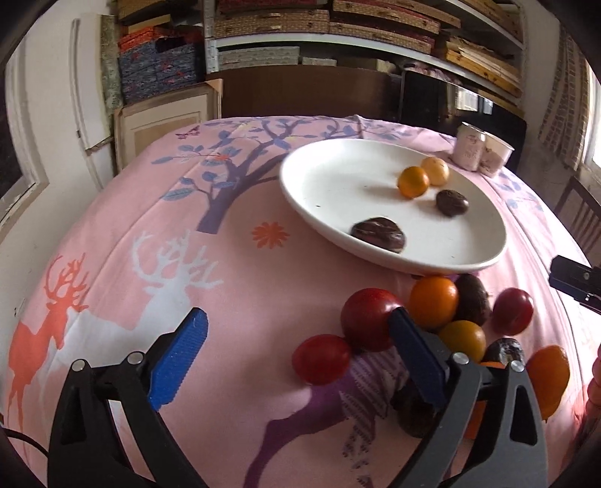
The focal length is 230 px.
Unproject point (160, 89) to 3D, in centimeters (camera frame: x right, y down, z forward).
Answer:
(-76.2, -88.1, 88.8)

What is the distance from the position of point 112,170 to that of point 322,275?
1462 mm

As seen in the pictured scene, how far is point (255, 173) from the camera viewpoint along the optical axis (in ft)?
0.930

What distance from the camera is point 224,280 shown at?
16.6 centimetres

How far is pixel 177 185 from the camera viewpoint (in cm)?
26.6

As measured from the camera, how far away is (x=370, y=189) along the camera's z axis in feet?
0.834

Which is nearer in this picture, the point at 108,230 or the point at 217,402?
the point at 217,402

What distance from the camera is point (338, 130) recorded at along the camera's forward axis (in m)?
0.421

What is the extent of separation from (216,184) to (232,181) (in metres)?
0.021

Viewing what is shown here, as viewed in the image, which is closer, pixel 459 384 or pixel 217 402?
pixel 459 384

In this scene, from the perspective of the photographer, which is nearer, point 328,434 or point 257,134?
point 328,434

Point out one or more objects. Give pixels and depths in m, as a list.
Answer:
- white plate (323,180): 0.257 m

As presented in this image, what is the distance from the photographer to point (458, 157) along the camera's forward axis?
14.03 inches

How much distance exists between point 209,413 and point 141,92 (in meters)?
1.514

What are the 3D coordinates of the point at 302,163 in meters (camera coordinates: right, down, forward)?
(0.006, -0.096, 0.253)

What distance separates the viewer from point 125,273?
0.161 metres

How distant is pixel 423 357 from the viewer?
2.83 inches

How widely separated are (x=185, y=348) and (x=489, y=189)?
0.474 metres
